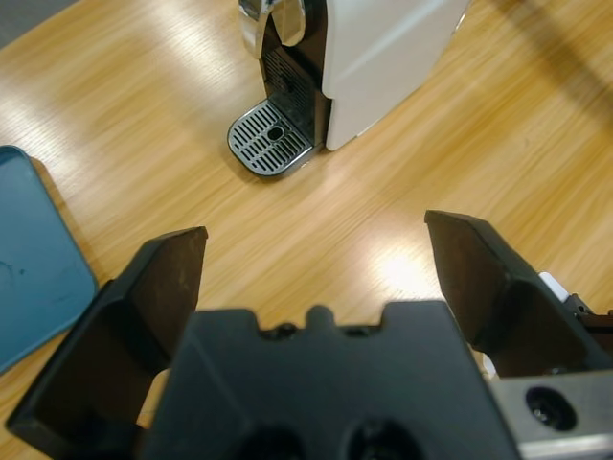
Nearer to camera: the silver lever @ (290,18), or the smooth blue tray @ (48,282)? The silver lever
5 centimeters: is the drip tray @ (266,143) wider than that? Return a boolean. True
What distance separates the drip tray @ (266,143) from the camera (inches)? 12.8 inches
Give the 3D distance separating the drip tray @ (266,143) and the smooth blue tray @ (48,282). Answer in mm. 281 millimeters
